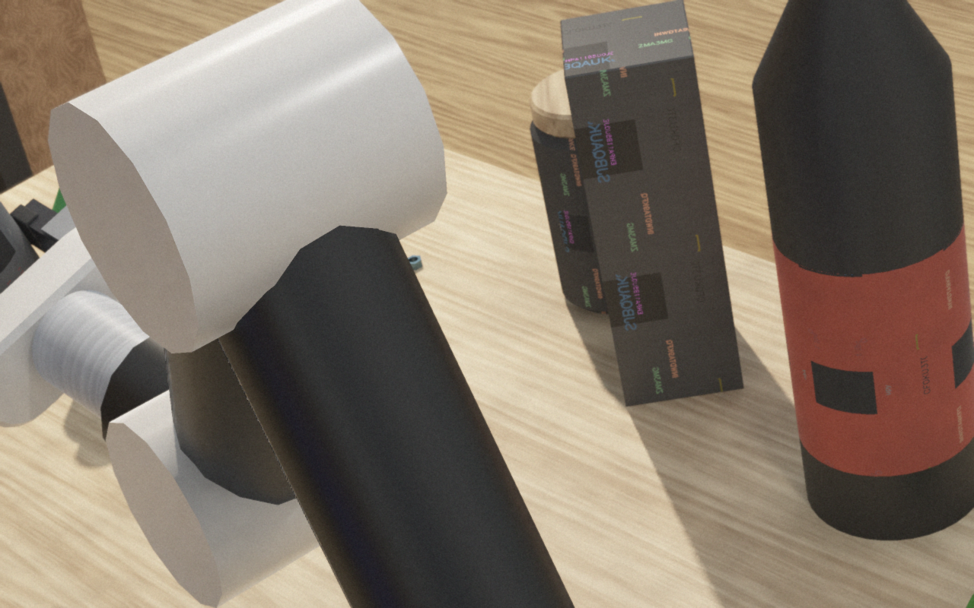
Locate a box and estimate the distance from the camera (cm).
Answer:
(651,201), 110.1 cm

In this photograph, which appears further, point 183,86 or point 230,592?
point 230,592

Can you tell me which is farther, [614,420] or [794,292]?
[614,420]

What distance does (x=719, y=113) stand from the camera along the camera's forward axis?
291.5cm

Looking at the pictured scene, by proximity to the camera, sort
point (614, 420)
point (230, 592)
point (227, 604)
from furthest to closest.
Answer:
point (614, 420) > point (227, 604) > point (230, 592)

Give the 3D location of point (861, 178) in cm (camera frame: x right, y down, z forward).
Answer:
(16.2, -5.4, 93.0)

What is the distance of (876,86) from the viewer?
91.3cm

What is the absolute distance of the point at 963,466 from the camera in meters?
1.03

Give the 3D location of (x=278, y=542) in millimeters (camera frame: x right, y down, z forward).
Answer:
(-87, 100, 895)

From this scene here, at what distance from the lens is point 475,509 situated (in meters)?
0.71

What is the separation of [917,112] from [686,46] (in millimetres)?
176

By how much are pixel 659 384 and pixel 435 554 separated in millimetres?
476

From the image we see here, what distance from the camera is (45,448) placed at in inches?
49.00

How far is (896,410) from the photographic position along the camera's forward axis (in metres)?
1.00

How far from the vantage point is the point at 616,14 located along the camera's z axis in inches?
43.76

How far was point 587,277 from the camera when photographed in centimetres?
123.5

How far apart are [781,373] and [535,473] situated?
0.489 ft

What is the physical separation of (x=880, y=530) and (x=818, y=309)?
128 millimetres
